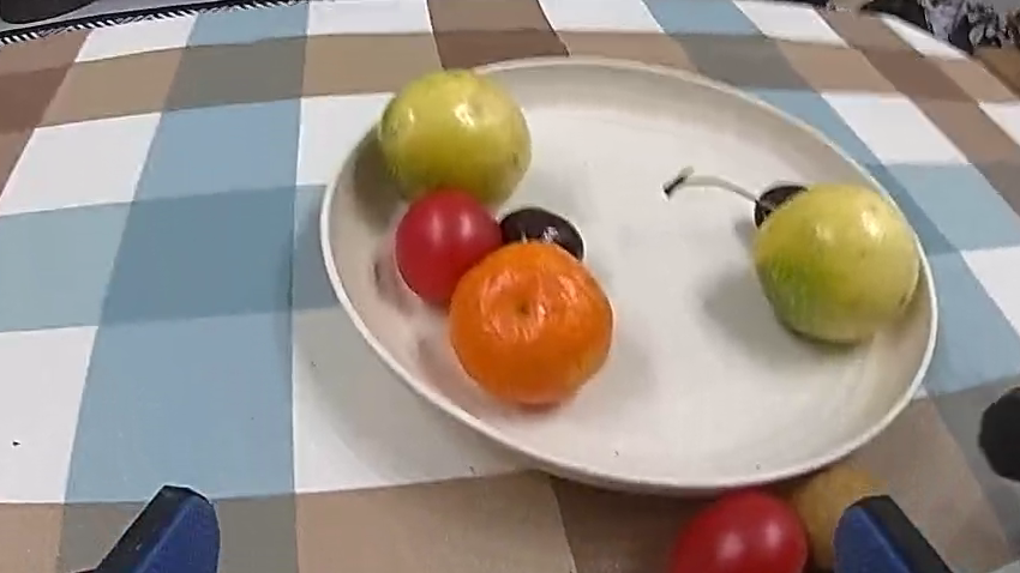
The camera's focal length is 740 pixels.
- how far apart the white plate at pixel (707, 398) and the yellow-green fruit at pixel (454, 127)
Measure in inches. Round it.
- ~5 inches
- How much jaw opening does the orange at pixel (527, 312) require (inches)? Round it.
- ~2 inches
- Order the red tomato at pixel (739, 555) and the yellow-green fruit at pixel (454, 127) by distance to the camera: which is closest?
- the red tomato
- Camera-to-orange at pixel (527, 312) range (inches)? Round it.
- ~8 inches
